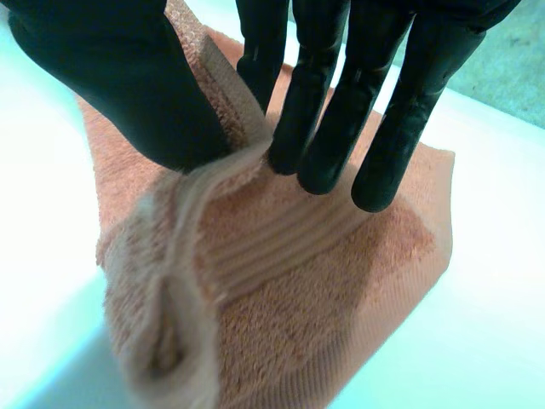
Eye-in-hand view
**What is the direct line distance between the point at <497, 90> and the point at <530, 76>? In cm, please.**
5.0 centimeters

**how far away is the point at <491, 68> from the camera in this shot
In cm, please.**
59.8 centimeters

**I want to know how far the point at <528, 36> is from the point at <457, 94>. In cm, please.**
13.1 centimeters

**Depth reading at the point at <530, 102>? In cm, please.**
59.8 centimeters

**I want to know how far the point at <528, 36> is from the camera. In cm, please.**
55.8 centimeters

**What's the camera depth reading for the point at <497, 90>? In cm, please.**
61.0 centimeters

